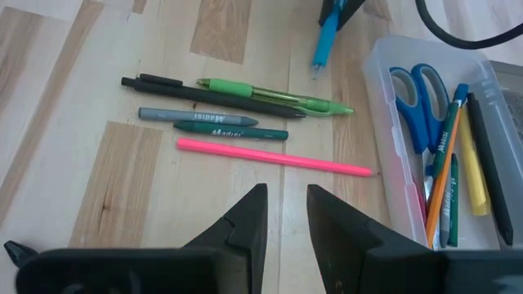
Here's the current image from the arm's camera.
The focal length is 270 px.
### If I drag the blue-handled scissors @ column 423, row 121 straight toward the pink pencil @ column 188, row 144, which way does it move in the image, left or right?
left

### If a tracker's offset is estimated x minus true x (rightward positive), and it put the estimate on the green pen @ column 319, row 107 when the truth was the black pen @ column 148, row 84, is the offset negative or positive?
positive

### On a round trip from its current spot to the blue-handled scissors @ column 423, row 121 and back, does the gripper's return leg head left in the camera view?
yes

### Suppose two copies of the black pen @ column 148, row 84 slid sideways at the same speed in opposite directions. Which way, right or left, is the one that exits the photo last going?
right

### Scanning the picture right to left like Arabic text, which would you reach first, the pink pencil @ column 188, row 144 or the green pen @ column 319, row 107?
the green pen

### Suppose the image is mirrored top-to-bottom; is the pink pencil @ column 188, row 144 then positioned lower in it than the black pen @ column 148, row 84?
no

